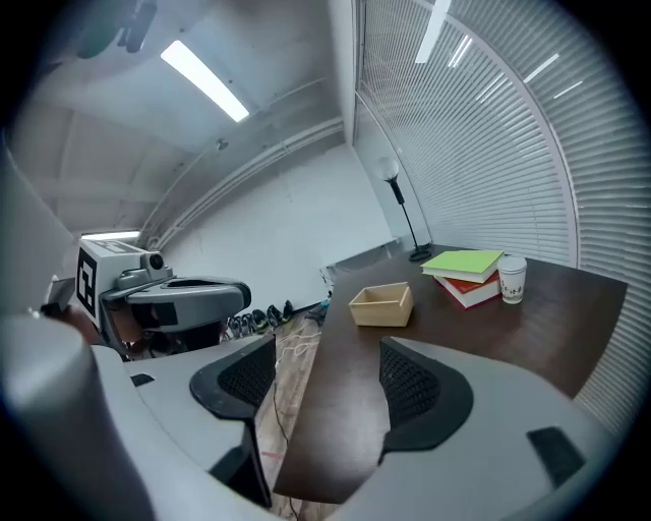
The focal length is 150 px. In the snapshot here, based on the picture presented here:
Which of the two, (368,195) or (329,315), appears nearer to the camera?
(329,315)

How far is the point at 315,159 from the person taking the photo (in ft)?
7.992

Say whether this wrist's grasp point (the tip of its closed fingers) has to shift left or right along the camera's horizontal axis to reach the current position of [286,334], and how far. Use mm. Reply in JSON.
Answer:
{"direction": "left", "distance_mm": 631}

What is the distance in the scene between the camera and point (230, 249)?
2828 mm

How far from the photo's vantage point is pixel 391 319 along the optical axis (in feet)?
1.253

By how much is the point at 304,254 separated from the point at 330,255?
1.460 ft

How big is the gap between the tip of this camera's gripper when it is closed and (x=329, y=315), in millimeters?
544

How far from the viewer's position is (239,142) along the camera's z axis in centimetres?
207.1

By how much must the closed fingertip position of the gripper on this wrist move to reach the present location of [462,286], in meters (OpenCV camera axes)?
(0.365, 0.014, 0.218)

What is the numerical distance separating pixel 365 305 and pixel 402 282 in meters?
0.326

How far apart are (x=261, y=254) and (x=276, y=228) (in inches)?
22.43

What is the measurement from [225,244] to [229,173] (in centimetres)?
147.0

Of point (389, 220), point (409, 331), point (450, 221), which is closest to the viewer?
point (409, 331)

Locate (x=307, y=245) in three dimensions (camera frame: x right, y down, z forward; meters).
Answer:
(-0.331, -0.264, 2.606)

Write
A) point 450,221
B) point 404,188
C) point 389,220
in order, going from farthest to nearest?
point 389,220 → point 404,188 → point 450,221

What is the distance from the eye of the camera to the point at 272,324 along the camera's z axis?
259.3 centimetres

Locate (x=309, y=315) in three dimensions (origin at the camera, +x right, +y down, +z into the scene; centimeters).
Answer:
(-24.6, 78.4, 211.0)

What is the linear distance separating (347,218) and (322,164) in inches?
42.35

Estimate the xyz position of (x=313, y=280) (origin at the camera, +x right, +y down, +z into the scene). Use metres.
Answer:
(-0.230, 0.338, 2.661)

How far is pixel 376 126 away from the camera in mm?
1171

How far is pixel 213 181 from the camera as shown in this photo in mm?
2547

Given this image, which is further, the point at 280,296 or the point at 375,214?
the point at 280,296

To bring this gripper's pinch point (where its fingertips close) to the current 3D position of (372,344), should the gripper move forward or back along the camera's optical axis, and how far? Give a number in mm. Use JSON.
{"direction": "forward", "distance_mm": 252}

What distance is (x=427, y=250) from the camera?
0.878 meters

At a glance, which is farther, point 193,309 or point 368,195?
point 368,195

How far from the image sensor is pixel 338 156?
236.8cm

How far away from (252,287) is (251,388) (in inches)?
124.60
